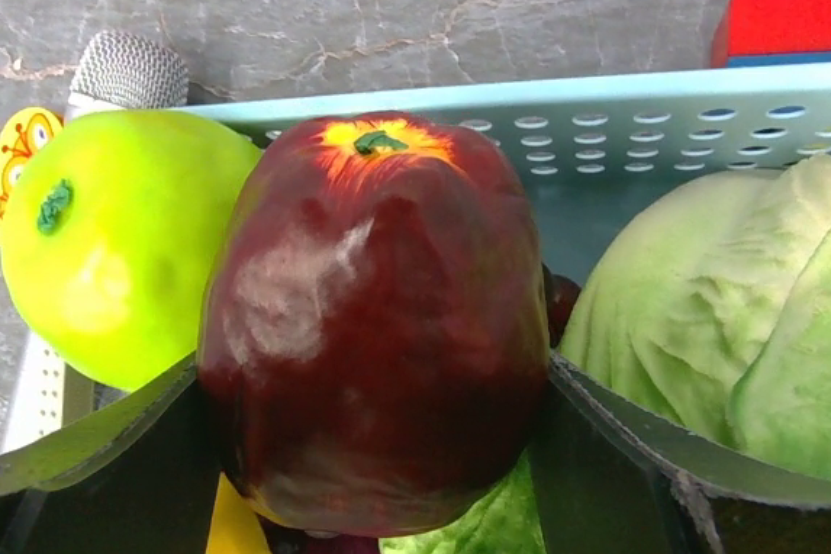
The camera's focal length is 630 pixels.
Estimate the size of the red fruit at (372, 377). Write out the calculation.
True span: about 7.6 cm
Edges: (372, 115), (372, 535)
Span in the image = 535 - 115 = 420 px
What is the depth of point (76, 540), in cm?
7.2
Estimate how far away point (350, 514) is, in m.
0.111
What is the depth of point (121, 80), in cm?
24.6
